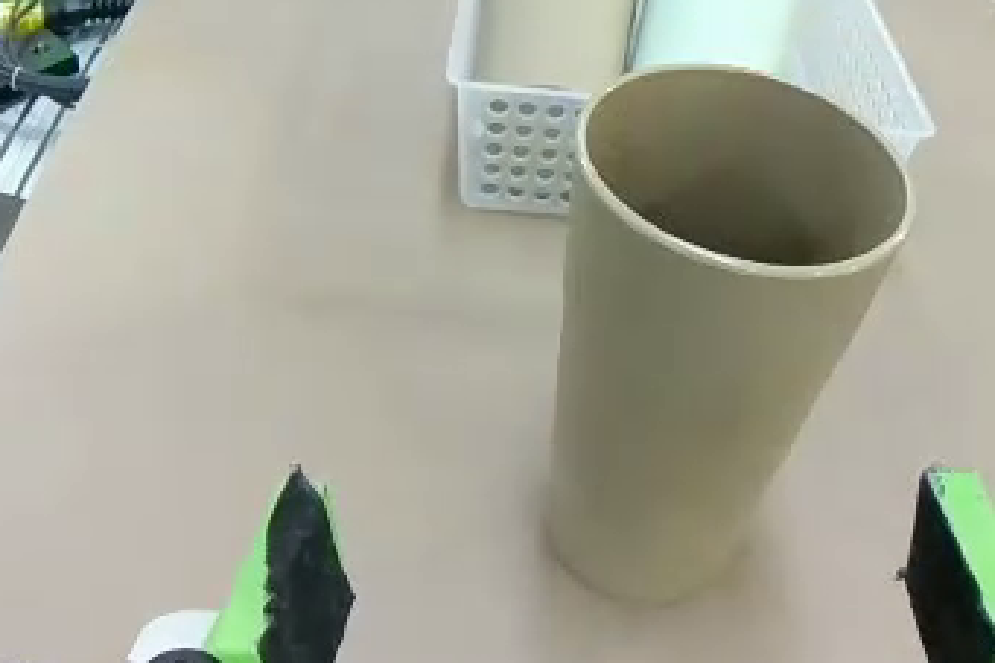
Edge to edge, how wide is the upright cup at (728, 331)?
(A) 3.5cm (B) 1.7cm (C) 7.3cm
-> C
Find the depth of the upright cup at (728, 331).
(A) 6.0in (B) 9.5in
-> B
